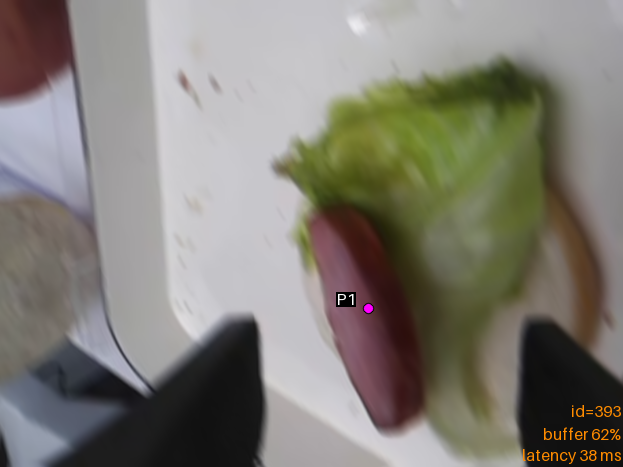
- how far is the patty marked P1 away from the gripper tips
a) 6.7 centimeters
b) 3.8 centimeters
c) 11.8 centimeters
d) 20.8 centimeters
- b
